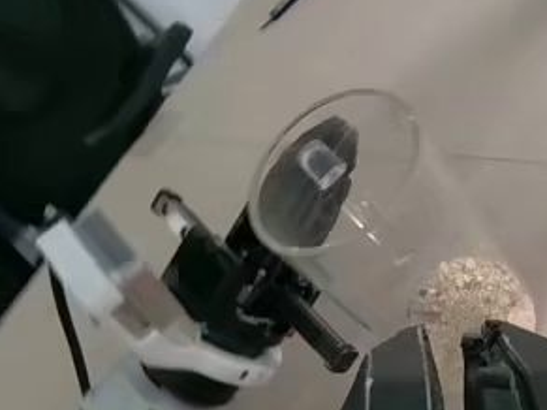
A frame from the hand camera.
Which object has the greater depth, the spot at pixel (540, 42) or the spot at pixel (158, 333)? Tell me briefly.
I think the spot at pixel (540, 42).

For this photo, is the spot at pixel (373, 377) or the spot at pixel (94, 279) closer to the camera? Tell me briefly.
The spot at pixel (373, 377) is nearer.

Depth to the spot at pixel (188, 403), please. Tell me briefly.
About 323 millimeters.

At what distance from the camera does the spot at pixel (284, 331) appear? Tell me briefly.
Approximately 308 millimeters.

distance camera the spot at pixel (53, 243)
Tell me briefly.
I'd say 275 millimeters.

